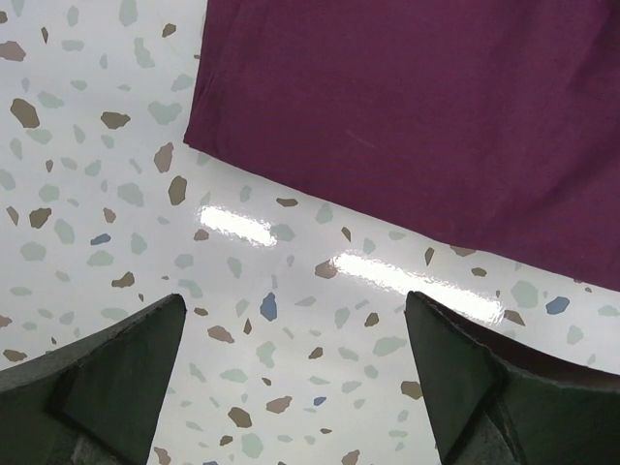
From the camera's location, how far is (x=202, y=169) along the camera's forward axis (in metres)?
0.251

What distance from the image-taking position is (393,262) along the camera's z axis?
0.257 meters

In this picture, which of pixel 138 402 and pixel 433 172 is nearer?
pixel 138 402

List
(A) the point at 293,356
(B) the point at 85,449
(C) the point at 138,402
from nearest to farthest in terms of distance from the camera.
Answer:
(B) the point at 85,449 → (C) the point at 138,402 → (A) the point at 293,356

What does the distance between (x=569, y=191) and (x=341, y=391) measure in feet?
0.666

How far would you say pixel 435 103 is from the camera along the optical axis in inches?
8.85

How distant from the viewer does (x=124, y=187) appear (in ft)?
0.846

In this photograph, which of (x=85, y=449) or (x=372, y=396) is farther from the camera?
(x=372, y=396)

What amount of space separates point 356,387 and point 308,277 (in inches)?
3.69

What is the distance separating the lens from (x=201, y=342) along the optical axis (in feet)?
0.929

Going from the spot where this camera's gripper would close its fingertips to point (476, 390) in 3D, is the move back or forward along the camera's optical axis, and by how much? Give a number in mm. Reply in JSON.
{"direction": "back", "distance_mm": 61}

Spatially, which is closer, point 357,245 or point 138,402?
point 138,402

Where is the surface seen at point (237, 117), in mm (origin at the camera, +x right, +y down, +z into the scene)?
(-50, -75, 239)

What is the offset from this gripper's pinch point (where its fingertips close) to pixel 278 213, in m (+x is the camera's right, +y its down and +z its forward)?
(-0.017, -0.039, 0.107)

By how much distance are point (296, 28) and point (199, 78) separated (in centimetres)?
6.8

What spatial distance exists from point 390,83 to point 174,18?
0.453 ft

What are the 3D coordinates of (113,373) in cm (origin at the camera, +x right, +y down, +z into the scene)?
(-5.1, 3.5, 9.4)

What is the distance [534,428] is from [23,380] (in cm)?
9.5

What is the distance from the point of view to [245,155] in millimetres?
242

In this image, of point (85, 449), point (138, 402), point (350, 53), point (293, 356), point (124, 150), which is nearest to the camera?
point (85, 449)

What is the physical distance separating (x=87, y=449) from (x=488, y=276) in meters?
0.241

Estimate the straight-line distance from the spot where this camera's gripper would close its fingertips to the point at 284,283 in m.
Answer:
0.120

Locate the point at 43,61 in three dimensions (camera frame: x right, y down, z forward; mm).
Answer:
(-176, -112, 241)

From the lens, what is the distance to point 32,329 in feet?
0.955

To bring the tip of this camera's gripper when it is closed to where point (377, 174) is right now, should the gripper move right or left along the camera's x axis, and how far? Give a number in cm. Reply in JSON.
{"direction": "right", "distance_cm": 4.7}

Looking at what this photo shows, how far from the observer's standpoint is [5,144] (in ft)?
0.840

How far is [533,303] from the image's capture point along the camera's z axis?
25.8 centimetres
